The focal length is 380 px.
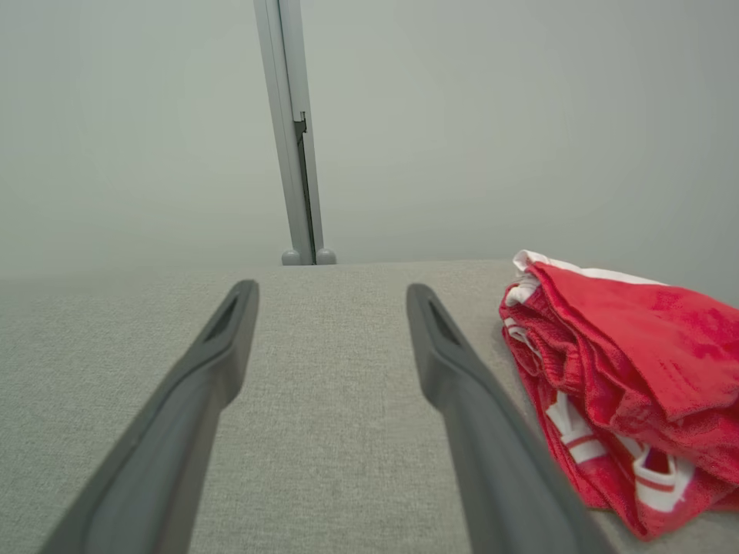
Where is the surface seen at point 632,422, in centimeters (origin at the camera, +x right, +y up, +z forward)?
(12.9, -7.1, 19.3)

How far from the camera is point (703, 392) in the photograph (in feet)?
0.59

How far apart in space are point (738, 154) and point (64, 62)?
1.15 m

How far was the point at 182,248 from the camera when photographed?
760 mm

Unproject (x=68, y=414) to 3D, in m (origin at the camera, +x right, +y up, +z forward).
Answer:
(-0.222, -0.102, 0.256)

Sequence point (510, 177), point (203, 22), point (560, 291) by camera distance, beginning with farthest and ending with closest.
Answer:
point (510, 177) > point (203, 22) > point (560, 291)

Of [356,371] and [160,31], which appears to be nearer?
[356,371]

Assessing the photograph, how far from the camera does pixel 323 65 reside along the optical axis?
1.943ft

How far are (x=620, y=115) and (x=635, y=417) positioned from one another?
0.60m

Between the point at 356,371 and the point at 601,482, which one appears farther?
the point at 356,371

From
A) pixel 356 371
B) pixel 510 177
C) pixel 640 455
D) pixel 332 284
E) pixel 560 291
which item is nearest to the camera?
pixel 640 455

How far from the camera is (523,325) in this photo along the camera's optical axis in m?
0.28

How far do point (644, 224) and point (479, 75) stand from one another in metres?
0.41

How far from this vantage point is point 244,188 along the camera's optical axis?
696 millimetres

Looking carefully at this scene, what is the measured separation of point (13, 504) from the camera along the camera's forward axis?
20.1 centimetres

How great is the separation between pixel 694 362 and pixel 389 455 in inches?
6.53

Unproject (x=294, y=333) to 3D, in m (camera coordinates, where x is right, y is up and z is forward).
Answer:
(-0.067, -0.050, 0.332)

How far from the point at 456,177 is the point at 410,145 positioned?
99mm

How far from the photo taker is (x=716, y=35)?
55.9cm

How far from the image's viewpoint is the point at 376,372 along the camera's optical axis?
0.29 metres

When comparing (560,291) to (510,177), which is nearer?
(560,291)

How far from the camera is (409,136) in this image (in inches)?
25.38

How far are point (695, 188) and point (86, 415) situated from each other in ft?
2.98
